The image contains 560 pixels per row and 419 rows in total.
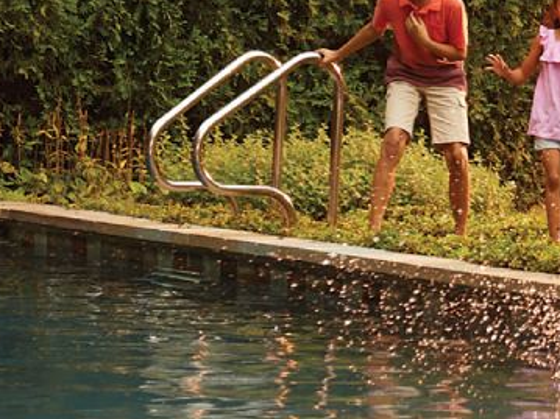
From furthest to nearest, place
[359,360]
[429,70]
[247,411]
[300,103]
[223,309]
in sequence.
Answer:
[300,103]
[429,70]
[223,309]
[359,360]
[247,411]

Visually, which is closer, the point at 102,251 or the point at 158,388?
the point at 158,388

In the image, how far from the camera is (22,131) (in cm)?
1383

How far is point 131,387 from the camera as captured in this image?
601cm

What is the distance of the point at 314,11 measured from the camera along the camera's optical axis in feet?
46.1

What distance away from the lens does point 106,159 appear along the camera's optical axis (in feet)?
45.0

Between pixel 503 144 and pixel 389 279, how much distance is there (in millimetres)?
6698

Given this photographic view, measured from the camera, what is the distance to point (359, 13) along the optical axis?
1444 cm

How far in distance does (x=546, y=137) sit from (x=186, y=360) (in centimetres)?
376

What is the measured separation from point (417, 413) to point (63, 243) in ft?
20.0

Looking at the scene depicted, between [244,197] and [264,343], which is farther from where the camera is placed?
[244,197]

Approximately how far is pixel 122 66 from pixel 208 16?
0.86 meters

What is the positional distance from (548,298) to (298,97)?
7.02m

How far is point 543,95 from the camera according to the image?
9.69 m

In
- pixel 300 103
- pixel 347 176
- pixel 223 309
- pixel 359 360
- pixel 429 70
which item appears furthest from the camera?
pixel 300 103

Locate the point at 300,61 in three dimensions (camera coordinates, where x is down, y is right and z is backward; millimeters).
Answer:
(-940, 129, -10255)

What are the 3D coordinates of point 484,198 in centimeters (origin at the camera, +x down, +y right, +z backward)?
(-8, 153, -1210)

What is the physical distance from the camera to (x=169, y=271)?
1007 cm

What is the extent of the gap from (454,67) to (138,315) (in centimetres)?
307

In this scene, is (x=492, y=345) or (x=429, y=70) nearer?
(x=492, y=345)

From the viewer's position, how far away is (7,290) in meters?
8.91

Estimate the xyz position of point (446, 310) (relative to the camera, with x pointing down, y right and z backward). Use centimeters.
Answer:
(50, 81, -787)

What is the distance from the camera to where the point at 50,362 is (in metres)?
6.56
